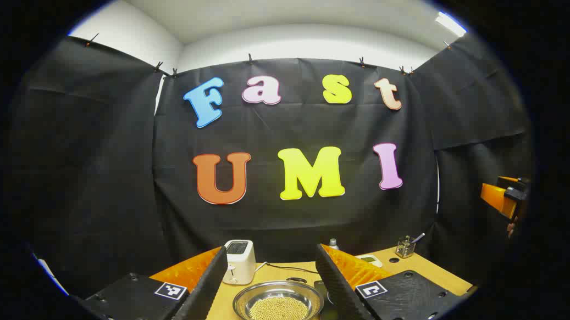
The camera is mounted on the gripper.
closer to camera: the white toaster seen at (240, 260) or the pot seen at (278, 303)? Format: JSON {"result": "pot"}
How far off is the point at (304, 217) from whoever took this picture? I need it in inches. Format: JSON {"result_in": 33.8}
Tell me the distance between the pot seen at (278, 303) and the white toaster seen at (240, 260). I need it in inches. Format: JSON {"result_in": 8.7}
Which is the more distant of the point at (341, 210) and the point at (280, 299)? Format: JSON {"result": "point at (341, 210)"}
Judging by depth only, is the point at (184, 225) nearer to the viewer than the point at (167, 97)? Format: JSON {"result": true}
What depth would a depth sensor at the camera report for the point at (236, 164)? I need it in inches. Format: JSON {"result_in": 34.6}
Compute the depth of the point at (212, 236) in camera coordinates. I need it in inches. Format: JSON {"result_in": 31.1}
